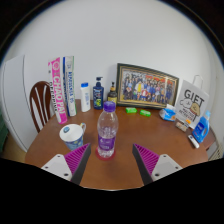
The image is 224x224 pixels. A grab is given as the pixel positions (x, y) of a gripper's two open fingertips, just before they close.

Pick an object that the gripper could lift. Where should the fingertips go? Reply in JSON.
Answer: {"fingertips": [[94, 109], [121, 121]]}

